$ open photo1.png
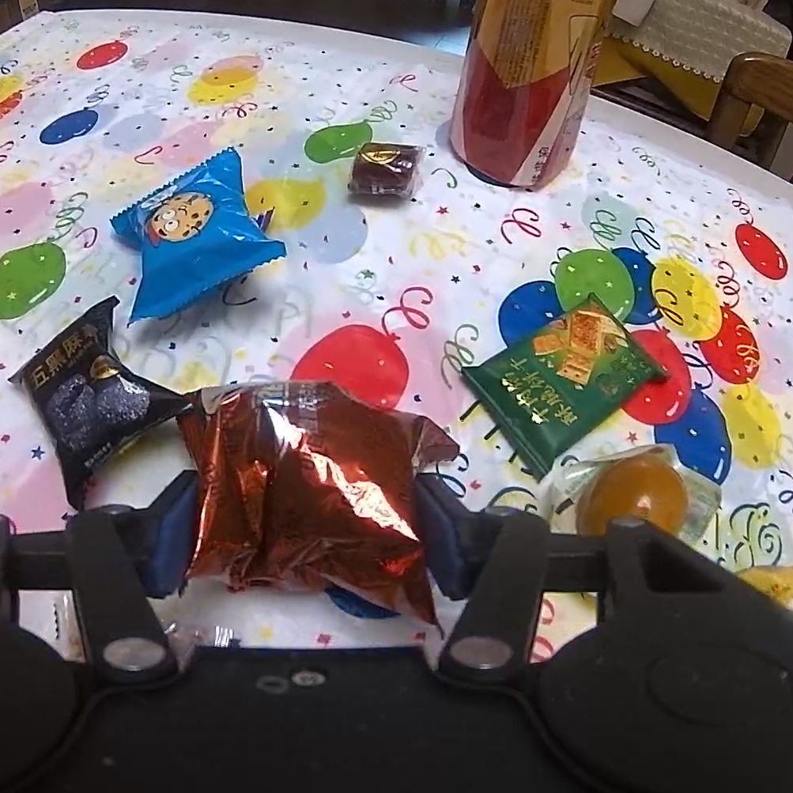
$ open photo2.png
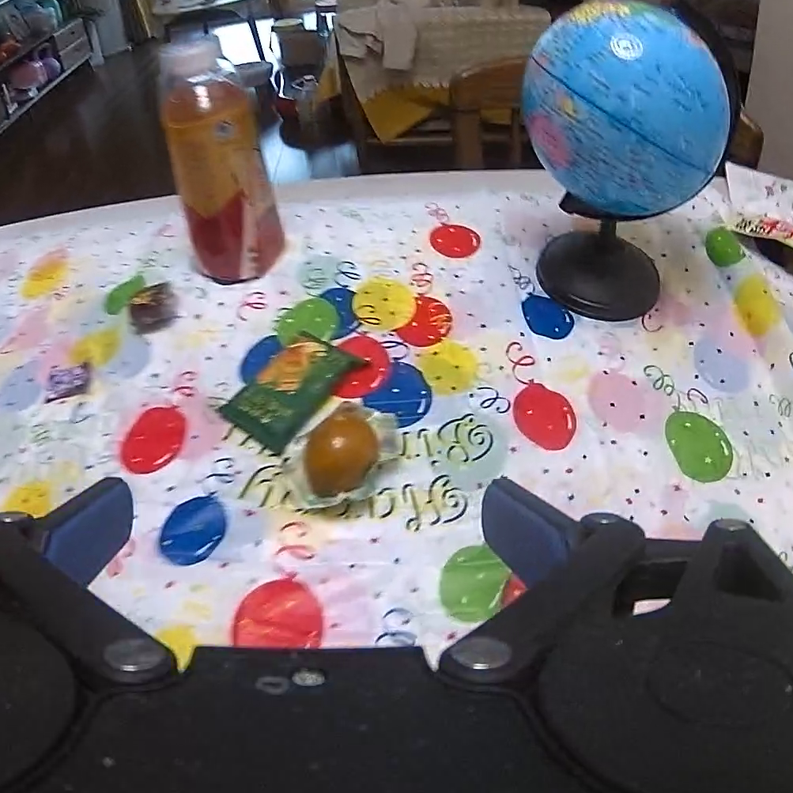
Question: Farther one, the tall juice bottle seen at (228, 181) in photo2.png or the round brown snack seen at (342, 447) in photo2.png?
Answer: The tall juice bottle.

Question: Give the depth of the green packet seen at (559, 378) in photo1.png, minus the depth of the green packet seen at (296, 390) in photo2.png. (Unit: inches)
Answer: -5.3 inches.

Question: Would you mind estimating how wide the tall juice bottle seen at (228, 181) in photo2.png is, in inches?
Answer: 2.5 inches.

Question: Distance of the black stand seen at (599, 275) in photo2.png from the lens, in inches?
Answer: 15.1 inches.

